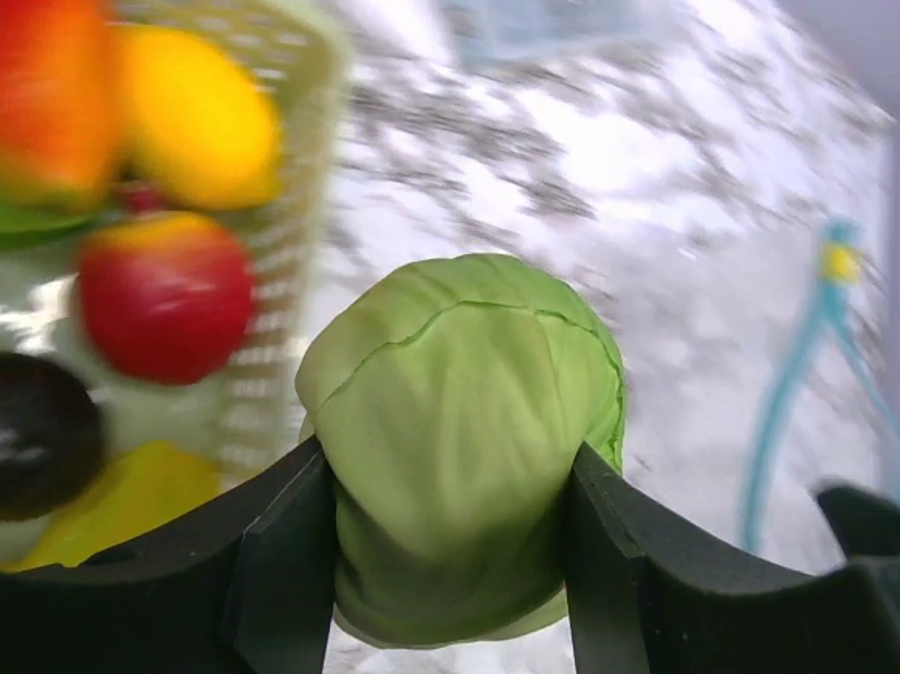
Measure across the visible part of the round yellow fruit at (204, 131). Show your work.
Physical size ≈ 7.0 cm
Opposite edges: (197, 37), (210, 210)
Size in pixels = sqrt((210 - 197)^2 + (210 - 37)^2) = 173 px
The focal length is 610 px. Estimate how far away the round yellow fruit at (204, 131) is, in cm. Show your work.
Depth = focal length * physical size / size in pixels = 610 * 7.0 / 173 = 24.7 cm
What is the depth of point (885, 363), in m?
0.801
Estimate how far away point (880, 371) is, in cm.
79.3
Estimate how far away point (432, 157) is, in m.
0.386
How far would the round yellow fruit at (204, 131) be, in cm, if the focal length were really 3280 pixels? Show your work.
Depth = focal length * physical size / size in pixels = 3280 * 7.0 / 173 = 132.7 cm
